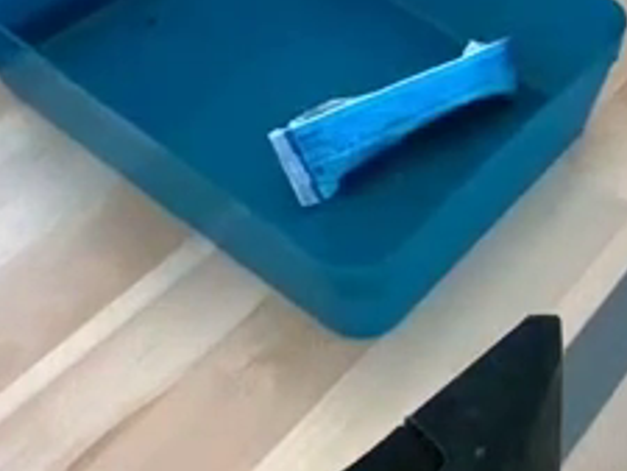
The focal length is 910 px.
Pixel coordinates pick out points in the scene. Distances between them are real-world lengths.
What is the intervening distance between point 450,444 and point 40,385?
0.326 meters

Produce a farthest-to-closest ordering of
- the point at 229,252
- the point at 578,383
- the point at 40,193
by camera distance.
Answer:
1. the point at 40,193
2. the point at 229,252
3. the point at 578,383

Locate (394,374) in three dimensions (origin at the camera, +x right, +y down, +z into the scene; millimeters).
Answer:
(33, 55, 362)

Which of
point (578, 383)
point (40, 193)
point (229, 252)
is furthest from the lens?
point (40, 193)

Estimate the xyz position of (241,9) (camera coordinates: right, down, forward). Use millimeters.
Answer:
(-36, -118, 489)

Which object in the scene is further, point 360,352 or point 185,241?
point 185,241

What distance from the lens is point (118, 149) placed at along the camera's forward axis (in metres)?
0.399

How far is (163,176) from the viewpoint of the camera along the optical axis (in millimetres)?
382

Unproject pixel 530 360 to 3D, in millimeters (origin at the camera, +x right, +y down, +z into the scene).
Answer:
(21, 12, 87)

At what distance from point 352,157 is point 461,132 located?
0.203ft

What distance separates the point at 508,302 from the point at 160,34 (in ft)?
0.754

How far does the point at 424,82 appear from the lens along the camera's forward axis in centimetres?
40.9

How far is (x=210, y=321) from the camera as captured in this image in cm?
38.5

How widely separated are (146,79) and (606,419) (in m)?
0.272

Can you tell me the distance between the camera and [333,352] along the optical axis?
1.216 feet

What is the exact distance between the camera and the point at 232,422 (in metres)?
0.359

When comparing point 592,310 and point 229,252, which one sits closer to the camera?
point 592,310

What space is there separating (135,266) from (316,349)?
87 millimetres

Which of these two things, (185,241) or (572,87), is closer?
(572,87)

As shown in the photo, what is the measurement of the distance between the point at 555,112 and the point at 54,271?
0.216 meters

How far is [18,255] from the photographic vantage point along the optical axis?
41.2 cm

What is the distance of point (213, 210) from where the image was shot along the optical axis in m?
0.365

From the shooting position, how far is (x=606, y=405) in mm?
344
